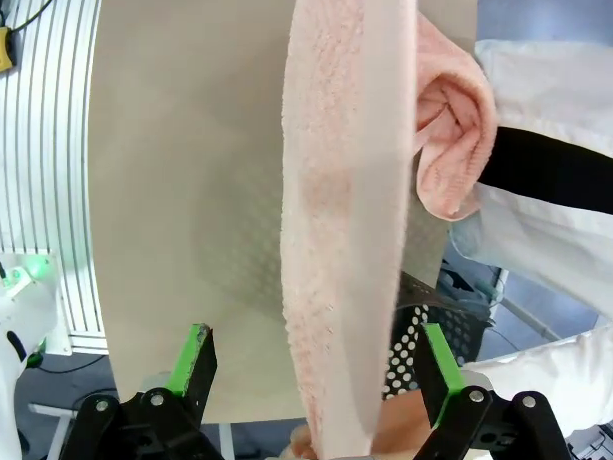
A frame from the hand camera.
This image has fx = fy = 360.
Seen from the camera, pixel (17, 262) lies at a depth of 0.56 metres.
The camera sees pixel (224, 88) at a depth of 0.46 metres.
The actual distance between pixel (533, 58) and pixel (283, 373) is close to 0.69 metres.
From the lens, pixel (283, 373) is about 0.63 metres away.
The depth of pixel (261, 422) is 1.79 metres.
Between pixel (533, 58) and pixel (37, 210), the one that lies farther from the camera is pixel (37, 210).
